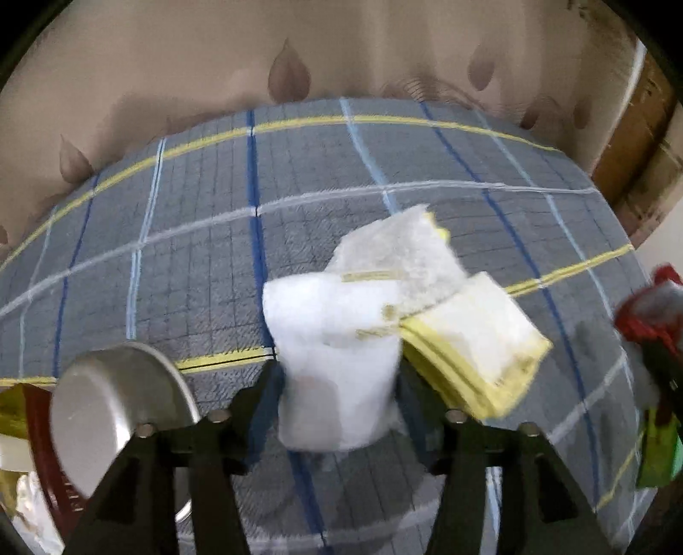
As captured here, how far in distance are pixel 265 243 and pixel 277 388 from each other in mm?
102

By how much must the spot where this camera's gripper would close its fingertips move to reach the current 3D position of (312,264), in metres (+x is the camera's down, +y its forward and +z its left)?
(-0.053, 0.033, 0.015)

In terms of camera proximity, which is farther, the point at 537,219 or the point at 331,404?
the point at 537,219

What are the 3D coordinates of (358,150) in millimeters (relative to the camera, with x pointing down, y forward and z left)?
(-133, 216, -20)

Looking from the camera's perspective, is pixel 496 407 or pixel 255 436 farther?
pixel 496 407

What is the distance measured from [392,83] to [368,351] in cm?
31.9

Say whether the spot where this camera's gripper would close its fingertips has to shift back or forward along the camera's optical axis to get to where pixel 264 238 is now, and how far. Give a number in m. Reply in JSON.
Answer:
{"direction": "forward", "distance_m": 0.041}

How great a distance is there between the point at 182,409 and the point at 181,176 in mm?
203

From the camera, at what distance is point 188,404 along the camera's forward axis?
12.1cm

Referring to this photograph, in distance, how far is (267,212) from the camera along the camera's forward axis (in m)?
0.18

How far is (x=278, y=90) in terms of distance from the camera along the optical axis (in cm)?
22.1

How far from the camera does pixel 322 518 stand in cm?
9.7

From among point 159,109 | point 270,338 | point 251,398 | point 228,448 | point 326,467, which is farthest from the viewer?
point 159,109

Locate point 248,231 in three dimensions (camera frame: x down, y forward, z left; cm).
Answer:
(-4.5, 17.4, 6.2)

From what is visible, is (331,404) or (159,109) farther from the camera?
(159,109)

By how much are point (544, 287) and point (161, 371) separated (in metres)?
0.28

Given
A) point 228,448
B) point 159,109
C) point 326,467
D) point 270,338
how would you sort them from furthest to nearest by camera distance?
point 159,109
point 270,338
point 326,467
point 228,448

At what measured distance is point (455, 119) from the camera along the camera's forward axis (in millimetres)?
262

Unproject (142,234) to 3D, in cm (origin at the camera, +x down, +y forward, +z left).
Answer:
(-5.1, 17.2, 16.4)

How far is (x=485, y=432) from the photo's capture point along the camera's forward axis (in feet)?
0.22

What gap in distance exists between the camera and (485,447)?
2.48 inches

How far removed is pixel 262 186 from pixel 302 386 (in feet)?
0.52

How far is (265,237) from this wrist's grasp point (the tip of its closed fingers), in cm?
9.8

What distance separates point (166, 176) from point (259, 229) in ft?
0.44

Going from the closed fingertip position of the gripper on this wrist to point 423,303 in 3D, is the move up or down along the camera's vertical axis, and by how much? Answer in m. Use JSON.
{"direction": "up", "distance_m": 0.030}

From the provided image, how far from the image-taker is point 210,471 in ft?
0.17

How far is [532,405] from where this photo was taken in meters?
0.12
